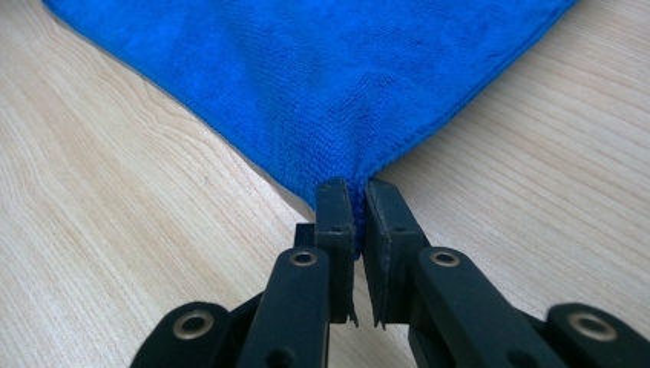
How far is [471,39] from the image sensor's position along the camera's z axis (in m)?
0.17

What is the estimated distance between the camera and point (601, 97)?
0.14m

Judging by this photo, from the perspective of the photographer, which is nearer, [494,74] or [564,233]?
[564,233]

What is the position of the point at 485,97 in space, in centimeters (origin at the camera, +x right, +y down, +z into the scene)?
(7.3, -3.9, 15.0)

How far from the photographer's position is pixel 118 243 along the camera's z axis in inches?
5.66

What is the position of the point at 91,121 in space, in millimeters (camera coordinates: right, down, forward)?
(-124, -33, 175)

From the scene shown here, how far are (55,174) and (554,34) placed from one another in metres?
0.26

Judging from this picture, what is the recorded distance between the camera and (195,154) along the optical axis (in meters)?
0.16

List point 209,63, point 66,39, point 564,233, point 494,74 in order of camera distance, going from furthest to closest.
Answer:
point 66,39 > point 209,63 > point 494,74 > point 564,233

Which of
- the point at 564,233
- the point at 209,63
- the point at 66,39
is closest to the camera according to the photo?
the point at 564,233

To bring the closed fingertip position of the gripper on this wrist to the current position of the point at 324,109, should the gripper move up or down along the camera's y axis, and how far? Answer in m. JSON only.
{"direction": "up", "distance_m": 0.039}

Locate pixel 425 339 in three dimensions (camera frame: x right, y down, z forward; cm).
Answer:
(2.0, 3.1, 6.6)

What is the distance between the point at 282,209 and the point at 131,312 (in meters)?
0.07

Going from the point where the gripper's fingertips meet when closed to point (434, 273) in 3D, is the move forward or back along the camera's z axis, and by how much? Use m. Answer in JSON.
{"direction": "back", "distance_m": 0.049}

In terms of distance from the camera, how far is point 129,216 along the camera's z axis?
0.488 ft

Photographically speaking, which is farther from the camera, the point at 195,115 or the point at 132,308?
the point at 195,115

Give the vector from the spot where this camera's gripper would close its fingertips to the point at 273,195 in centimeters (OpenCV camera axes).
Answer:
(-3.0, -0.1, 2.9)

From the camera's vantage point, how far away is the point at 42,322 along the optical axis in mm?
133

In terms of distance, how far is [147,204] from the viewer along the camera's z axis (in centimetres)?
15.0

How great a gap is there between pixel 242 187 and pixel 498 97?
12.3cm

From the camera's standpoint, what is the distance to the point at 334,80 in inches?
6.38

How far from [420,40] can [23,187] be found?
21.2 cm

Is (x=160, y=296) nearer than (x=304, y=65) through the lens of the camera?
Yes

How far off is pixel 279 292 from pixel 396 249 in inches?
1.10

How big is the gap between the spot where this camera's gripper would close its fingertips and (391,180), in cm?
2.8

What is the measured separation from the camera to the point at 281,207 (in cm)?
14.0

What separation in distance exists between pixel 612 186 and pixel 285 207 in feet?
0.42
